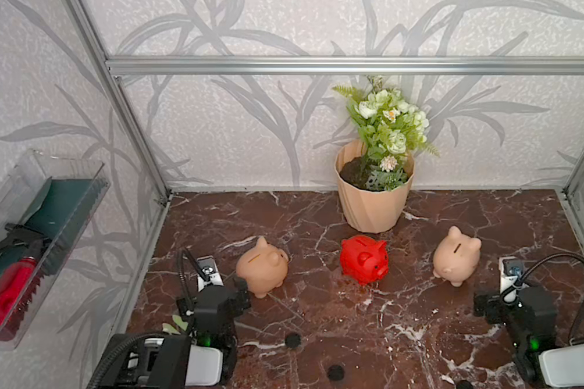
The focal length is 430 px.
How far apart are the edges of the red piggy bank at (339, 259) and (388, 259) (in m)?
0.111
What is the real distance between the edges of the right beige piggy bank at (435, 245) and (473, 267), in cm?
10.1
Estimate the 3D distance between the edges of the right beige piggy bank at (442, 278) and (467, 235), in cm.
11.4
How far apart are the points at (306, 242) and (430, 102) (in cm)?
47.0
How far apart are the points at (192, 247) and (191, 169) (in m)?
0.249
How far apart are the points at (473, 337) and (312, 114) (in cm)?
66.0
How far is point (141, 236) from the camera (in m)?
1.161
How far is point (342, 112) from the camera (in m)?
1.082
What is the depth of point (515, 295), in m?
0.802
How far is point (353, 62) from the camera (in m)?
0.969
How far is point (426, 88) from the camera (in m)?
1.034
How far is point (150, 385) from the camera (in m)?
0.476
